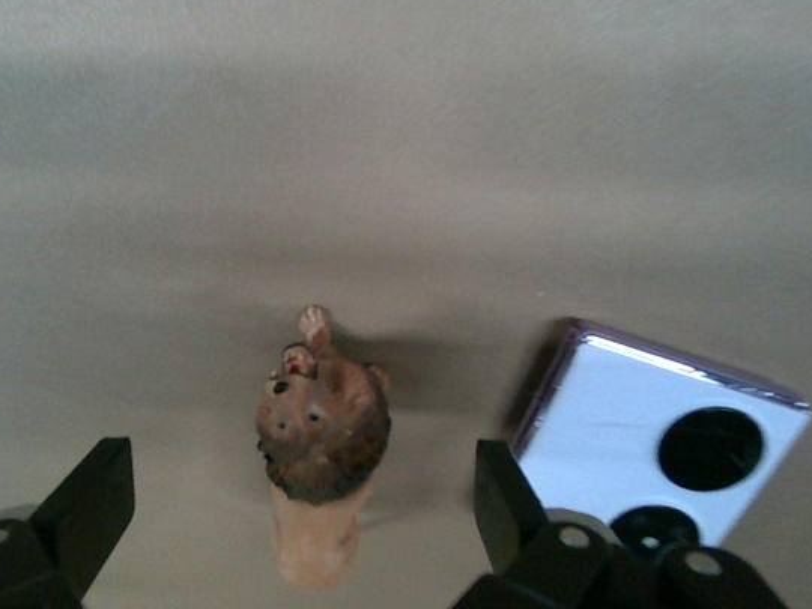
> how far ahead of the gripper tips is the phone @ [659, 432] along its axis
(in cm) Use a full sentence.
Moving straight along its axis, the tool tip reaches the level of the phone @ [659, 432] after 1.7 centimeters.
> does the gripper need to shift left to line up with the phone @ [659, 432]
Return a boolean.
false
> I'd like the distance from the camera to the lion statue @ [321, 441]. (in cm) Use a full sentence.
From the viewpoint of this photo, the lion statue @ [321, 441] is 13.3 centimeters away.
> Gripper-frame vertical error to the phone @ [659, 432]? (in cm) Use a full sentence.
In tool coordinates, the vertical delta from the gripper's pointing axis to the phone @ [659, 432] is 0.5 centimeters up.
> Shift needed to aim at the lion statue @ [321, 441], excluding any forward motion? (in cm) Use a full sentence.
The horizontal and vertical correction to target the lion statue @ [321, 441] is 0.6 centimeters right and 2.2 centimeters up.
